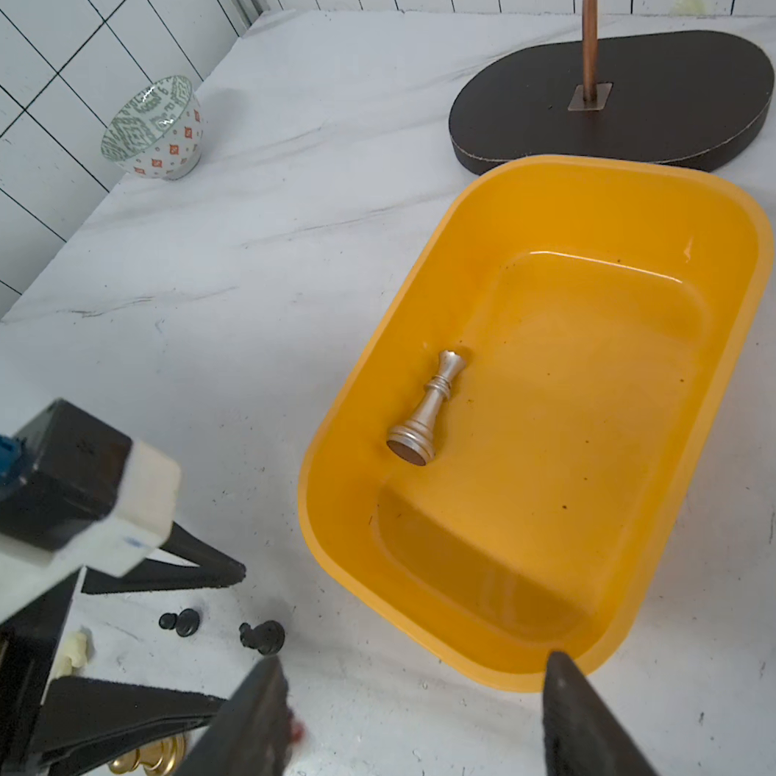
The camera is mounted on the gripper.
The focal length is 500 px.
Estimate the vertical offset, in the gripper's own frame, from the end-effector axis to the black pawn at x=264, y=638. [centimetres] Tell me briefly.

It's 15.1 cm down.

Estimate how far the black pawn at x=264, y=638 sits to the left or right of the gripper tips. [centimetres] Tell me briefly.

Roughly 8.4 cm to the left.

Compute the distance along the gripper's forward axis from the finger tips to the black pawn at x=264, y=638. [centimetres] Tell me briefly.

Roughly 13.3 cm ahead of the tips.

